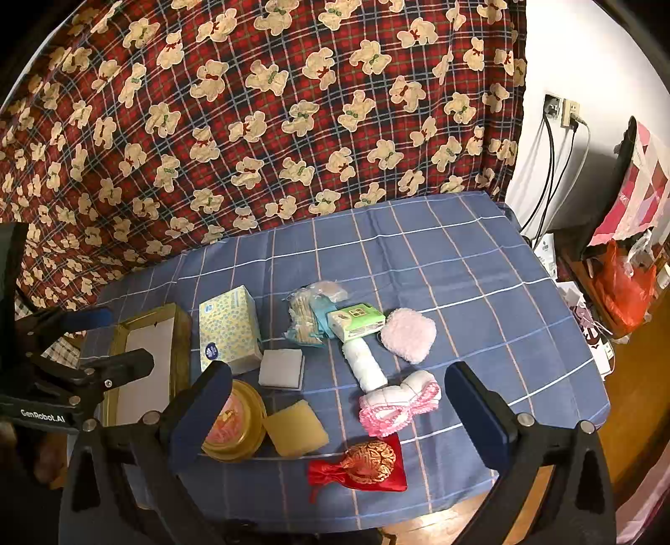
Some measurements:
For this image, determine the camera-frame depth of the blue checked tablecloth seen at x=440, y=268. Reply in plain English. About 17.3 inches from the camera.
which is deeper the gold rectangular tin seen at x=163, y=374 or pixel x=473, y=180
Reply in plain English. My answer is pixel x=473, y=180.
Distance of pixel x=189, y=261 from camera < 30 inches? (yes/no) Yes.
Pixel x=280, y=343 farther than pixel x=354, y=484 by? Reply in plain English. 6.4 inches, approximately.
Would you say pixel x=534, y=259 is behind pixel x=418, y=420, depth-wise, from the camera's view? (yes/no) Yes.
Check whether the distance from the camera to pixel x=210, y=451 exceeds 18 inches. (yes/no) No.
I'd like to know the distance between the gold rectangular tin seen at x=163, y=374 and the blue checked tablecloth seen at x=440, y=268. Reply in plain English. I'd say 21.5 inches.
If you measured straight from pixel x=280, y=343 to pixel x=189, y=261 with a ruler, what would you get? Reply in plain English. Straight line: 13.8 inches.
